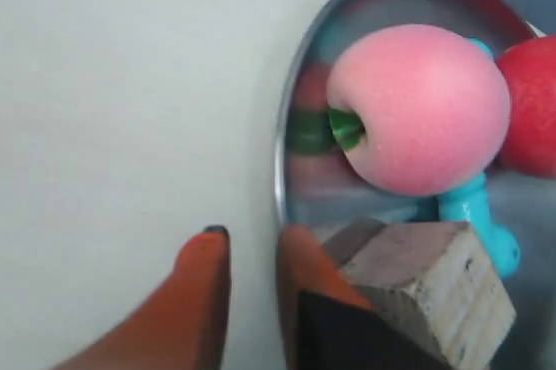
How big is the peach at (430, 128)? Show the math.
Real span ≈ 7.8 cm
Edge pixels: (381, 30), (458, 184)
Apparent span = sqrt((458 - 381)^2 + (184 - 30)^2) = 172 px
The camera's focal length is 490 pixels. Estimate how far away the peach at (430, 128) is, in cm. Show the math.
Depth = focal length * real span / apparent span = 490 * 7.8 / 172 = 22.2 cm
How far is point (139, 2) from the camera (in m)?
0.213
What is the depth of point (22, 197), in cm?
17.5
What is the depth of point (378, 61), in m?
0.219
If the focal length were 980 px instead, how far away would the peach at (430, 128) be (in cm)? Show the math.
Depth = focal length * real span / apparent span = 980 * 7.8 / 172 = 44.4 cm
